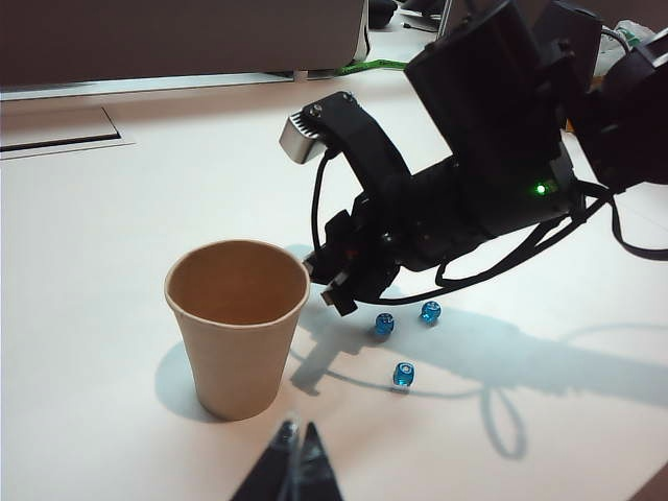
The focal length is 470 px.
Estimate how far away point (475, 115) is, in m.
0.23
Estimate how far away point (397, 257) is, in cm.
29.7
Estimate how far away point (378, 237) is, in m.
0.29
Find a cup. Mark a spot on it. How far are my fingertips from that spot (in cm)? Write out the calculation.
Where the fingertips would meet: at (296, 441), depth: about 9.5 cm
Cup: at (235, 292), depth: about 30.2 cm
Ahead = object depth - fingertip depth = 30.2 - 9.5 = 20.7 cm
Right of the fingertips: about -5.9 cm
Down from the fingertips: about -1.2 cm
Straight-line distance = sqrt(ahead^2 + right^2 + down^2) = sqrt(20.7^2 + (-5.9)^2 + (-1.2)^2) = 21.6 cm
